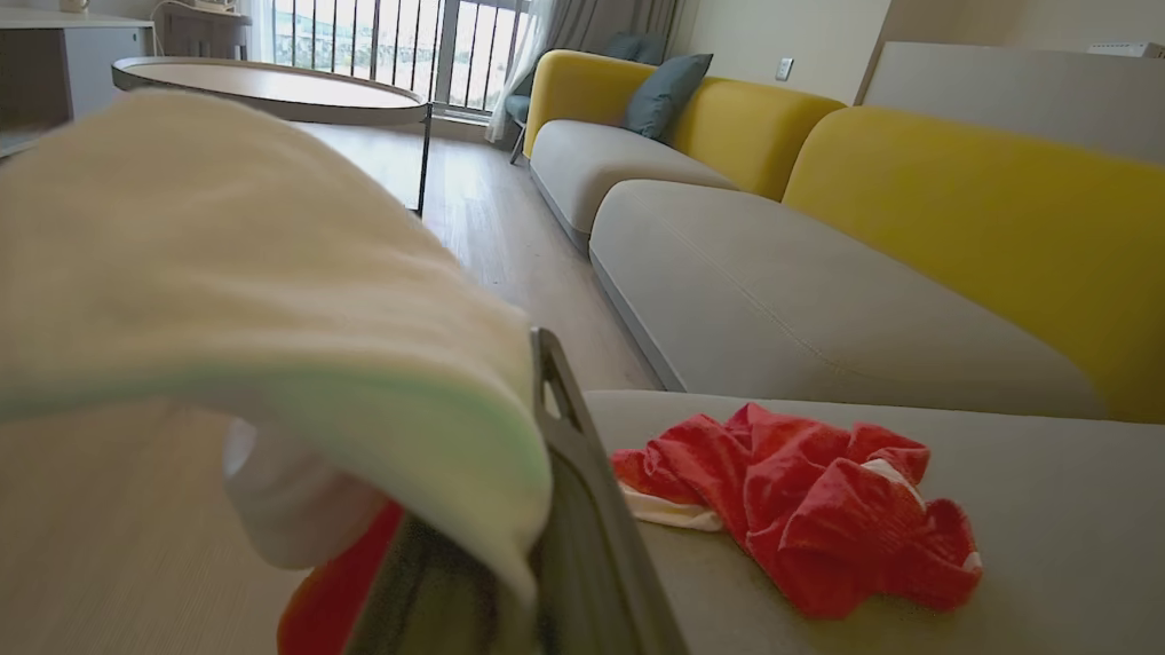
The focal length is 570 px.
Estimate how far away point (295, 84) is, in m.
1.553
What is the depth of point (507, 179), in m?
2.834
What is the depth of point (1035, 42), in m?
1.656
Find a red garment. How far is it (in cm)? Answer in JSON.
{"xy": [873, 555], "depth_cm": 31.6}
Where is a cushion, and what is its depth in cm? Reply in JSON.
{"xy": [782, 315], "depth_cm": 85.2}
